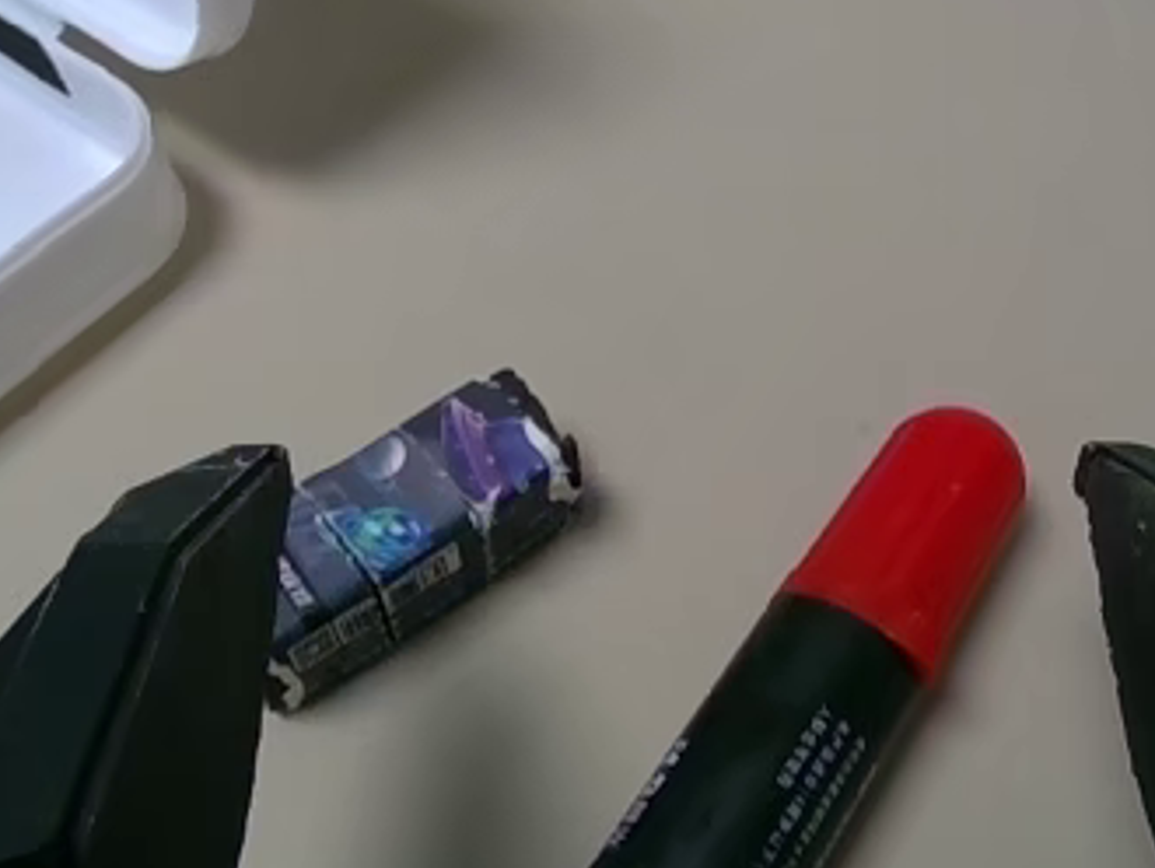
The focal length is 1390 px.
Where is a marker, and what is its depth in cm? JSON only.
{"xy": [792, 715], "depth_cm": 12.6}
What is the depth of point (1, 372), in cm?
16.6
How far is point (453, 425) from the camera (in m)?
0.147
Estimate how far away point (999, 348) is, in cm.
16.9
